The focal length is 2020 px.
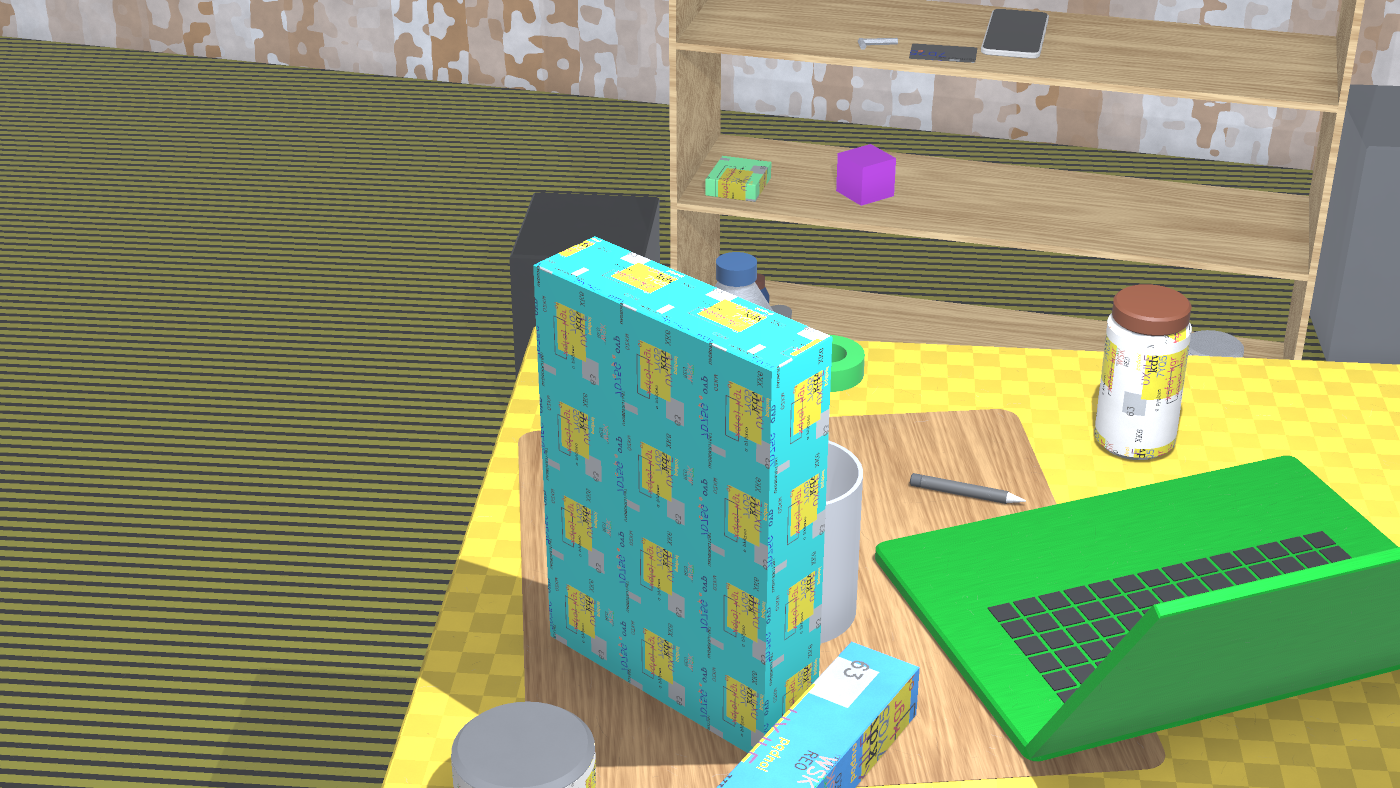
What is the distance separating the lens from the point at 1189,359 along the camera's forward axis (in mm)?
1658

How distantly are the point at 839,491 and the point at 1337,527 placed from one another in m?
0.367

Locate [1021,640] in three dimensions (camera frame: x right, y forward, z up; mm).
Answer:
(209, 1314, -161)

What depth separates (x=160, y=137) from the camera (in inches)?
164.29

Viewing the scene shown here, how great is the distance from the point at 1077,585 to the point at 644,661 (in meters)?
0.308

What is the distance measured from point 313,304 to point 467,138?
753mm

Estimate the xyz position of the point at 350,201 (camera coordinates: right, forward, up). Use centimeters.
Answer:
(-67.7, 390.9, 37.3)

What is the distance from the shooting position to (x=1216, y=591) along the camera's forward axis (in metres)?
1.056

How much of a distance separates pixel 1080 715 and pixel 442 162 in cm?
306.1

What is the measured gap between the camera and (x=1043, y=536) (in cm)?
141.7

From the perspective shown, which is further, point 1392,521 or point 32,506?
point 32,506

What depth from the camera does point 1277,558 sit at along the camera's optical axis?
54.91 inches

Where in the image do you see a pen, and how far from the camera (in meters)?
(963,489), 1.477 meters

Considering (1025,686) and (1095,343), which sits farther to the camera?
(1095,343)

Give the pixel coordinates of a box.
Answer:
(682, 485)

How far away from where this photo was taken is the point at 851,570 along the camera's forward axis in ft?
4.338

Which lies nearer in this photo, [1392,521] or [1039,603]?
[1039,603]

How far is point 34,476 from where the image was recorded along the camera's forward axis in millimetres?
3069

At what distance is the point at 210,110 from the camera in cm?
429.6
